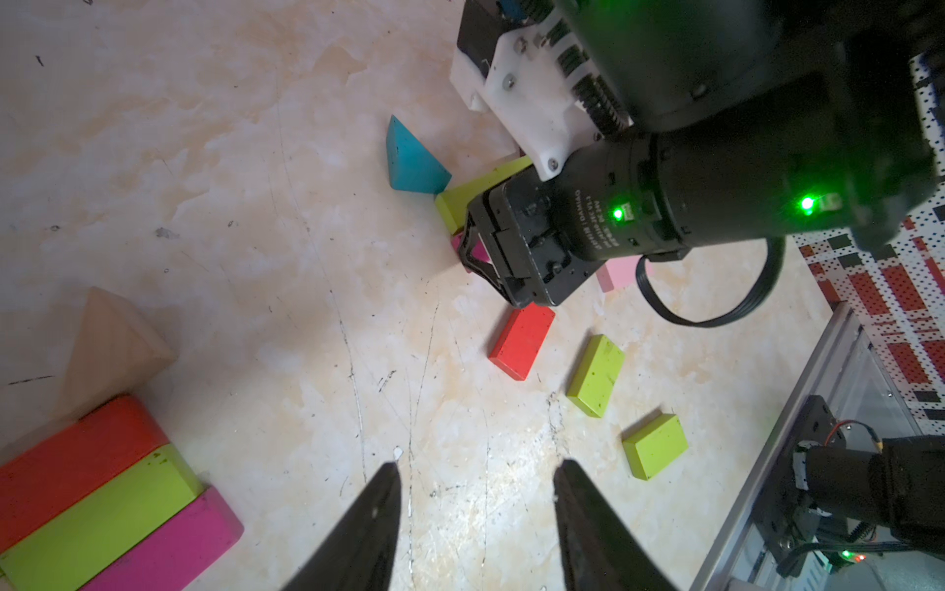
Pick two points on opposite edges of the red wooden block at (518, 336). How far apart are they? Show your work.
True size ≈ 3.3 cm
Edge pixels: (503, 329), (540, 347)
Size in pixels = √((540 - 503)² + (347 - 329)²) = 41 px
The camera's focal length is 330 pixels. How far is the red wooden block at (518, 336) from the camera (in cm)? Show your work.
Depth = focal length × true size / size in pixels = 330 × 3.3 / 41 = 26.6 cm
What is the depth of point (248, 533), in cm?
18.0
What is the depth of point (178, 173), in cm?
20.3
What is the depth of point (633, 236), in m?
0.141
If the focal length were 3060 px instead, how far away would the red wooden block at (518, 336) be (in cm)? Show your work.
Depth = focal length × true size / size in pixels = 3060 × 3.3 / 41 = 246.3 cm
